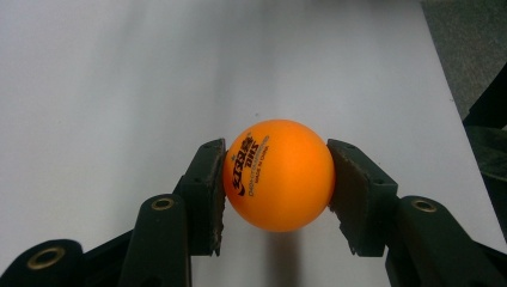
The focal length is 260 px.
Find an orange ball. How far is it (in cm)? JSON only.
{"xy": [279, 166], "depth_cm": 6.8}
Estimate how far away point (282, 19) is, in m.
0.199
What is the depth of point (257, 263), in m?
0.135
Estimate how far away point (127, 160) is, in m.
0.165
